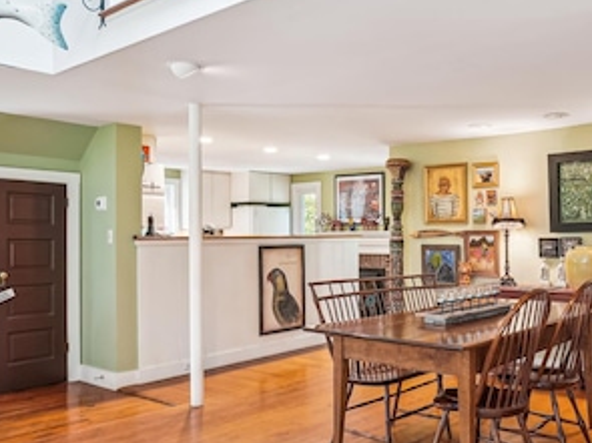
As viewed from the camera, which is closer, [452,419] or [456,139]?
[452,419]

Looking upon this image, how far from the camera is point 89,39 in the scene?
3627 mm

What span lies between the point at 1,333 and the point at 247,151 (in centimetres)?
329

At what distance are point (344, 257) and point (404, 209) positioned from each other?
4.04 feet

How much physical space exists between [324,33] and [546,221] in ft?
10.3

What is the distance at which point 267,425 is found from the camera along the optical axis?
3.95 m

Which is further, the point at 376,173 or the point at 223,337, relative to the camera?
the point at 376,173

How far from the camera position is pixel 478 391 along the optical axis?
2.55m

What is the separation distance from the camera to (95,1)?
373cm

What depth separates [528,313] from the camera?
302 centimetres

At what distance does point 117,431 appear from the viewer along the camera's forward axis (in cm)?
404

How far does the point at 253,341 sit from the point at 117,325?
142 centimetres

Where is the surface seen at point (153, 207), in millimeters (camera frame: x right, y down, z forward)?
(-1307, -124, 6016)

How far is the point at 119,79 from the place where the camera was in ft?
13.1

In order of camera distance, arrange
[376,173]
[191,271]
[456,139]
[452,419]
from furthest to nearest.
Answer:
[376,173] → [456,139] → [191,271] → [452,419]

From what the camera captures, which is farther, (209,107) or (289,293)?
(289,293)

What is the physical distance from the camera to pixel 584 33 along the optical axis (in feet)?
8.78

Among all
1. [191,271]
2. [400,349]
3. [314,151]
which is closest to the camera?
[400,349]

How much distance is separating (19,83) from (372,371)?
9.67 ft

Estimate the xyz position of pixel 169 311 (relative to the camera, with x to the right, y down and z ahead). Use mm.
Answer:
(-1100, 834, 5649)

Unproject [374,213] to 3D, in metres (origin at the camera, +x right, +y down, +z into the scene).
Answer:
(1.31, -0.12, 9.46)

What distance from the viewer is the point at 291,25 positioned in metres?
2.79

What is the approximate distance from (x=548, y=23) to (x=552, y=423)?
252 centimetres
